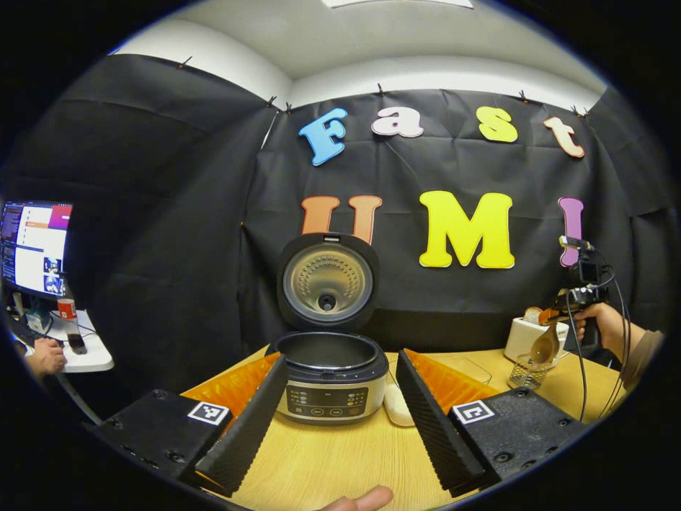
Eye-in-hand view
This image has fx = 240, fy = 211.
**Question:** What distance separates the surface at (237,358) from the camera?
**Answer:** 0.864 meters

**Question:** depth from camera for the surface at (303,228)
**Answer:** 0.860 meters

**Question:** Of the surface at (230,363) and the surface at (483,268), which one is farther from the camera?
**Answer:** the surface at (230,363)

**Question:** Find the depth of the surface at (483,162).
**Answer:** 0.652 meters

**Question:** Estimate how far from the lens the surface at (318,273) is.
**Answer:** 0.488 meters

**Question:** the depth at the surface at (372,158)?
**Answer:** 0.819 meters

